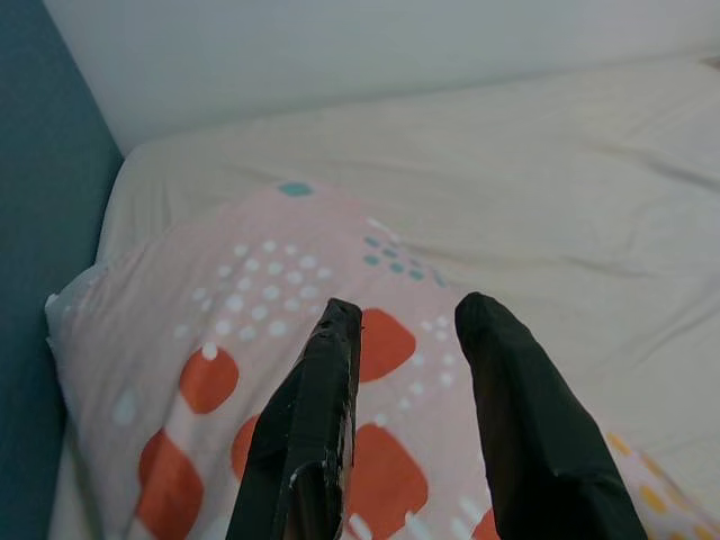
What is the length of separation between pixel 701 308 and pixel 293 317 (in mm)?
494

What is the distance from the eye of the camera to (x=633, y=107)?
872 mm

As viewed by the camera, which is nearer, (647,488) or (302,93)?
(647,488)

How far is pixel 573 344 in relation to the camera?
19.99 inches

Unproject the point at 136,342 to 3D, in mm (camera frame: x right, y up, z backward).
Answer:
(-186, -61, -377)

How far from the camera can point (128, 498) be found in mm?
310

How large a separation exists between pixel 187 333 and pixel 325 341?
308mm

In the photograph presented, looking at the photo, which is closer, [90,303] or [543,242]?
[90,303]

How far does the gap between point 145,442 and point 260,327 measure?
0.364ft

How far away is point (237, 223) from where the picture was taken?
448 mm

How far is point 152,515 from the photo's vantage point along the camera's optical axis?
291 millimetres

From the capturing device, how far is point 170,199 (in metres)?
0.73

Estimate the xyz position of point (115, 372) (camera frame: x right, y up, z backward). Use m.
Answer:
(-0.199, -0.084, -0.369)

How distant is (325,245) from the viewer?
0.42 metres

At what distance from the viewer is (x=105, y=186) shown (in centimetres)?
75.0

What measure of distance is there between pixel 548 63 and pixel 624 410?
0.77 metres

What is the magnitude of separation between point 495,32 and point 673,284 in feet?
1.95

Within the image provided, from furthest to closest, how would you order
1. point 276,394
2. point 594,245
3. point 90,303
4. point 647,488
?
point 594,245
point 90,303
point 647,488
point 276,394

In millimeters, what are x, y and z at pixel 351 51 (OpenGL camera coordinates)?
(-19, 406, -849)

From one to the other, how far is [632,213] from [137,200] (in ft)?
2.50

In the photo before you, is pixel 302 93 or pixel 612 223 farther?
pixel 302 93

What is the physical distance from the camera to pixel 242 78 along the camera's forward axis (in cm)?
83.9

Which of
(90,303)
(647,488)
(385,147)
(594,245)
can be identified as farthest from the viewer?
(385,147)
